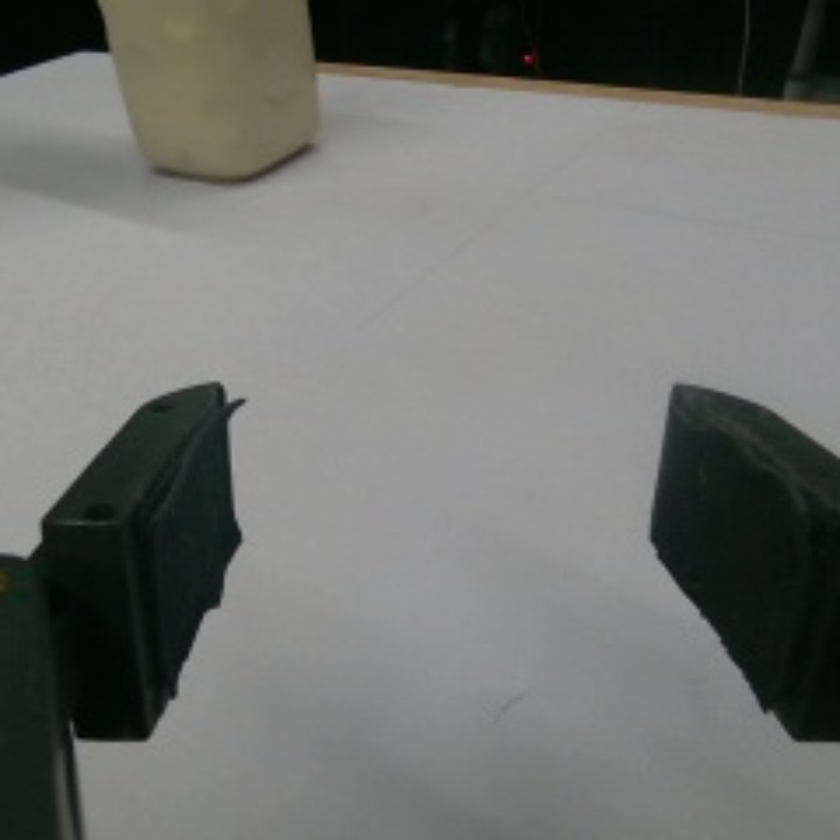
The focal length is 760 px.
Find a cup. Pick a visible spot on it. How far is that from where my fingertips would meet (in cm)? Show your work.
Where the fingertips would meet: pixel (443, 464), depth ~ 11.2 cm
Cup: pixel (215, 82), depth ~ 34.6 cm
Forward = object depth - fingertip depth = 34.6 - 11.2 = 23.4 cm
Right of the fingertips ~ -8.6 cm
Down from the fingertips ~ -16.0 cm
Straight-line distance = sqrt(forward**2 + right**2 + down**2) = sqrt(23.4**2 + (-8.6)**2 + (-16.0)**2) = 29.6 cm
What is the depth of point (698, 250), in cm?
28.6
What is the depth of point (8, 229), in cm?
35.6
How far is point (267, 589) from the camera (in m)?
0.172
